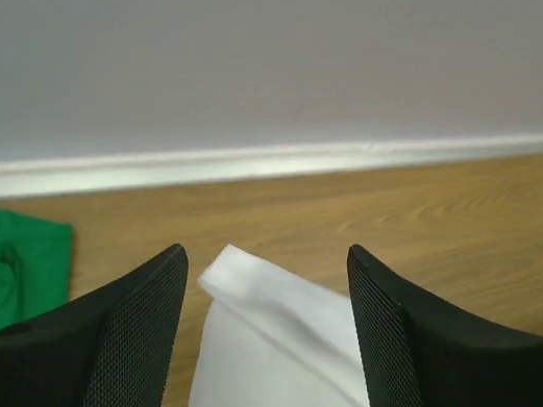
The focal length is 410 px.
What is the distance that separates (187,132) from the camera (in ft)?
1.27

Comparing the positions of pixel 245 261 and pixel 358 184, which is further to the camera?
pixel 358 184

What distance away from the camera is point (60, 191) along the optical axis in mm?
376

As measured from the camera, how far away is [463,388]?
2.15 inches

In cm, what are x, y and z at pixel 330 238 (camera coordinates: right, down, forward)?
(6.1, 3.6, 42.0)

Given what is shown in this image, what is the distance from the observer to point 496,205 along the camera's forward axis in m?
0.49

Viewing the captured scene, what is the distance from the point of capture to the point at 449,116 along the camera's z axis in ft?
1.51

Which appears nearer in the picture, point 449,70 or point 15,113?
point 15,113

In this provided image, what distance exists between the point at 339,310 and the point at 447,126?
26.2 centimetres

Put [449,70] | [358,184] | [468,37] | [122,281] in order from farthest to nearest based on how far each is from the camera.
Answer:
[358,184], [449,70], [468,37], [122,281]

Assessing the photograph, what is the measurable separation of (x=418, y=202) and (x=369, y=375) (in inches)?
15.05

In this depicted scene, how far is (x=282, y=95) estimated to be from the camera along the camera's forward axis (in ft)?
1.19

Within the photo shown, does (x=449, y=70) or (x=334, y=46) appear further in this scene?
(x=449, y=70)

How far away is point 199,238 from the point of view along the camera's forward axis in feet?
1.27

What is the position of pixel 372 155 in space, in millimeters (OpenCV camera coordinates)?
(120, -57, 480)

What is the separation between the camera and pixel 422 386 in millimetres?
71

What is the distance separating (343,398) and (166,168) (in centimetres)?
27.2

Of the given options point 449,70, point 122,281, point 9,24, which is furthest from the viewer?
point 449,70

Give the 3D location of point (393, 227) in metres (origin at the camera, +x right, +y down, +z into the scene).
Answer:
(0.134, 0.026, 0.444)

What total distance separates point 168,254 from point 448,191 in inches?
16.93

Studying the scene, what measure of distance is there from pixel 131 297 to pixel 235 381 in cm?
27.8

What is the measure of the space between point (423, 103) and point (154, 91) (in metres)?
0.27

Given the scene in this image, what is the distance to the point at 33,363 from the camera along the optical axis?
60 mm
